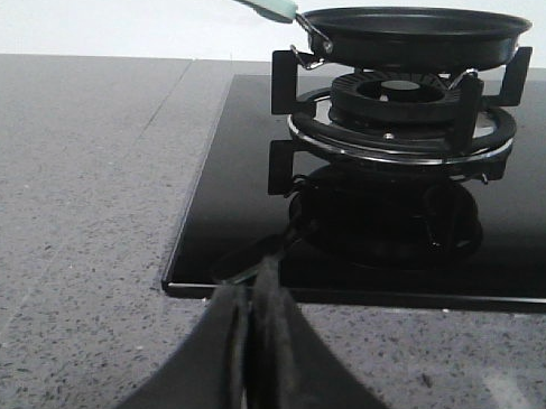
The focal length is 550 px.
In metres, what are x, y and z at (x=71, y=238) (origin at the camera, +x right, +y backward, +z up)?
(-0.109, -0.295, -0.018)

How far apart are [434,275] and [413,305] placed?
23mm

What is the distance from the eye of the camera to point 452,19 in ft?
1.555

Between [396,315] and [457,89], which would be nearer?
[396,315]

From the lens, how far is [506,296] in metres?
0.254

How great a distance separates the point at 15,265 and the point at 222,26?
0.493m

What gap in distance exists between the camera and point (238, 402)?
8.5 centimetres

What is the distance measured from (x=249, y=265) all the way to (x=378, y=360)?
0.081 m

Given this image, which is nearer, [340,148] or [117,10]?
[340,148]

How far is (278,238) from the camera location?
0.963 ft

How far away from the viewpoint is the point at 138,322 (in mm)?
233

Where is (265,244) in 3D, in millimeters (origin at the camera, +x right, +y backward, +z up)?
(-4, -286, -21)

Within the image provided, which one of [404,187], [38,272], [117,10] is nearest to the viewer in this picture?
[38,272]

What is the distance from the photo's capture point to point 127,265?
272 millimetres

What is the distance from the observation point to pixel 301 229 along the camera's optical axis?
303mm

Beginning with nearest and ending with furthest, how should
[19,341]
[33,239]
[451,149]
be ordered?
[19,341] → [33,239] → [451,149]

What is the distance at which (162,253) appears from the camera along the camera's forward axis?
28.1cm

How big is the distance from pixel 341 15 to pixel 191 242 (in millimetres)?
281

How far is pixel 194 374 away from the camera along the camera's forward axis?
0.081m

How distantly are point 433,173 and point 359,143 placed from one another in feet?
0.176

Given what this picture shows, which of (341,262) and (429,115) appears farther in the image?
(429,115)

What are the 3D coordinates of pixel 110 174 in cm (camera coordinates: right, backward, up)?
(-11.1, -37.3, 2.1)

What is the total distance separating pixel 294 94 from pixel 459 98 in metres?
0.122
